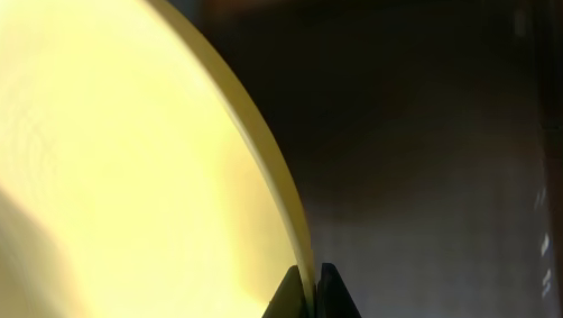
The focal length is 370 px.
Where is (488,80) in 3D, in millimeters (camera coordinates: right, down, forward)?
(149, -57, 252)

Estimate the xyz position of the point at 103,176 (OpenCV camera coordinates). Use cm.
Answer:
(-5.8, 0.6, 12.3)

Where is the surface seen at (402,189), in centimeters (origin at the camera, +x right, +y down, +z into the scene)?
(9.1, 2.3, 26.9)

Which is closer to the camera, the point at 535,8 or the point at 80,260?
the point at 80,260

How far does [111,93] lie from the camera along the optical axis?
4.30 inches

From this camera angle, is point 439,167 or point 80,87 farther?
point 439,167

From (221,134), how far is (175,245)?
0.147 ft

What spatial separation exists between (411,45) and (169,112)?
23.6 centimetres

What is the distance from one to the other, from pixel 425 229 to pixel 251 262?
189mm

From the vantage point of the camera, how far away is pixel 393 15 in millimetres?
293

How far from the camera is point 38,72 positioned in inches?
4.51

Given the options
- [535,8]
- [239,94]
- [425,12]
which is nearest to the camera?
[239,94]

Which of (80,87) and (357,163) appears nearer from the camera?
(80,87)

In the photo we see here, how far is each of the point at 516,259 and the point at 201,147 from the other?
0.226m

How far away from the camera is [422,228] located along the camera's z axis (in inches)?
10.15

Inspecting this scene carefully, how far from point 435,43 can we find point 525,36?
61 millimetres

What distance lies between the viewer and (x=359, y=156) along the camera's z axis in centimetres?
28.9

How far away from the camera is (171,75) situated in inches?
3.93

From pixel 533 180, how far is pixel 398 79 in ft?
0.394

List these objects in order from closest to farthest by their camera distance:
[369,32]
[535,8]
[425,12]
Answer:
[535,8] < [425,12] < [369,32]

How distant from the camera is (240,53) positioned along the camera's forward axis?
14.21 inches

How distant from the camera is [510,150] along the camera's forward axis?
0.238m

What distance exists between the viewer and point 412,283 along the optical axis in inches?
10.06
